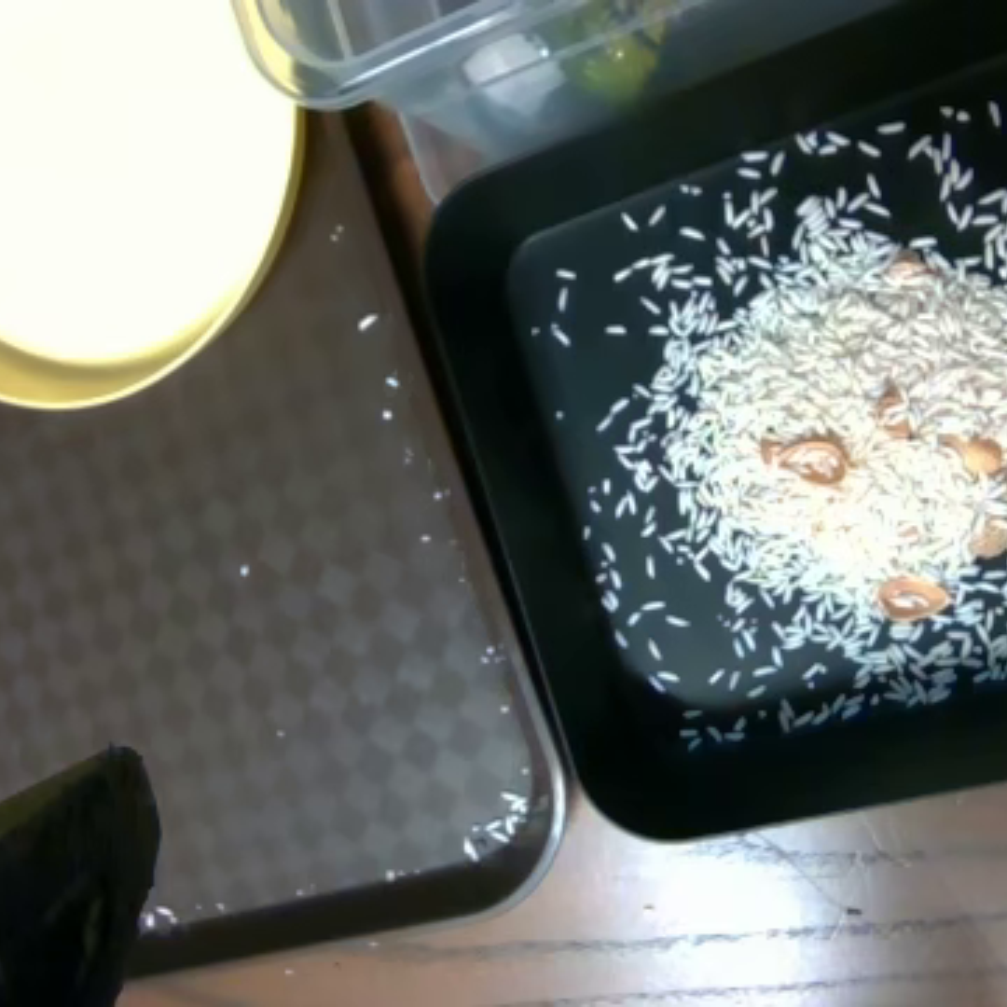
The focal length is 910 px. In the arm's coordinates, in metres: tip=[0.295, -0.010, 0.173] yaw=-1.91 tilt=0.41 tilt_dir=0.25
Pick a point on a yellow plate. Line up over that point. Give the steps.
Yellow plate: at (60, 135)
Where the gripper would land: (738, 567)
Offset right in the picture ≈ -0.231 m
Offset up in the picture ≈ 0.141 m
Picture right, in the arm's axes = (cos(yaw), sin(yaw)) = (cos(-1.91), sin(-1.91)) = (-0.333, -0.943)
Picture up, in the arm's axes = (-sin(yaw), cos(yaw)) = (0.943, -0.333)
Move = offset right · picture right + offset up · picture up = -0.231 · (-0.333, -0.943) + 0.141 · (0.943, -0.333) = (0.210, 0.171) m
Target = tip + move = (0.295, -0.010) + (0.210, 0.171) = (0.505, 0.161) m
Length of the move = √(0.210² + 0.171²) = 0.271 m
Lined up before moving (within 0.02 m)? 0.271 ≥ 0.02, so no
